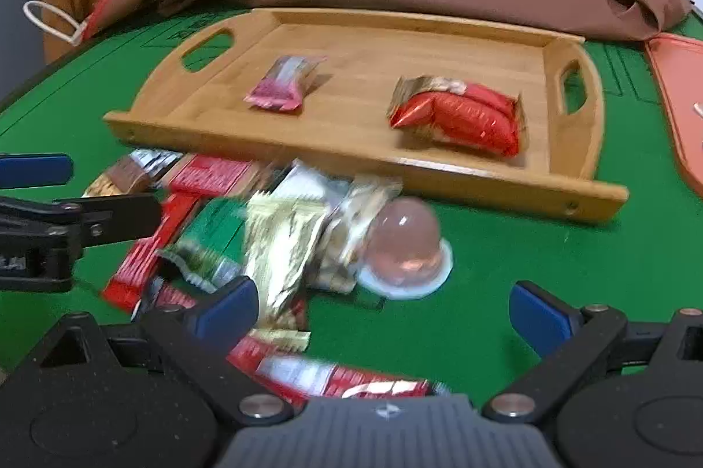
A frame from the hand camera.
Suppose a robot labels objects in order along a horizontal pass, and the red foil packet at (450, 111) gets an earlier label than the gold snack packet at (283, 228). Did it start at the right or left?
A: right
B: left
A: right
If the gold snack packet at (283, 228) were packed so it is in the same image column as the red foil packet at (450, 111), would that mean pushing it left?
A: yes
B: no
B: no
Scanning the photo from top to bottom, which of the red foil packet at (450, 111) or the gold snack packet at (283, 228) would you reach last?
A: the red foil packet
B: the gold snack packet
B: the gold snack packet
